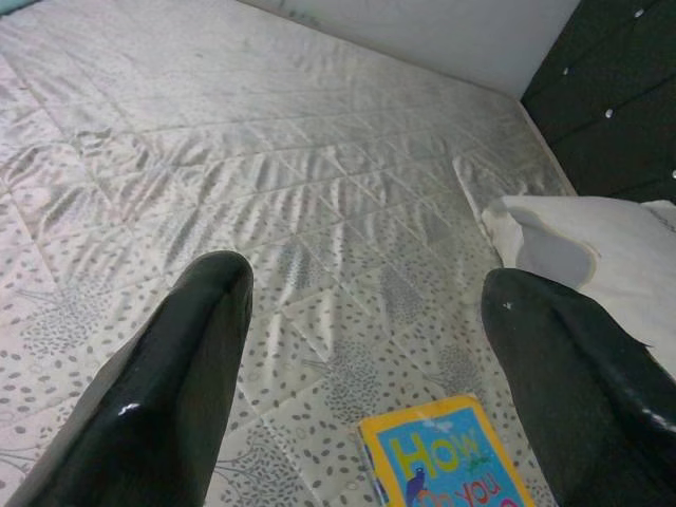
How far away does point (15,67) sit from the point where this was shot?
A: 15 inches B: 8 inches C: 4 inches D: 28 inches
D
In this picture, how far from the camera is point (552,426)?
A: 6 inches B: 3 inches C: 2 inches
B
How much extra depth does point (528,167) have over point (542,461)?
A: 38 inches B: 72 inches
A
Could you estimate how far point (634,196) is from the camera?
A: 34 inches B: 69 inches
A
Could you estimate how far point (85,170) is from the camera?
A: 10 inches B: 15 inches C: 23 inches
C
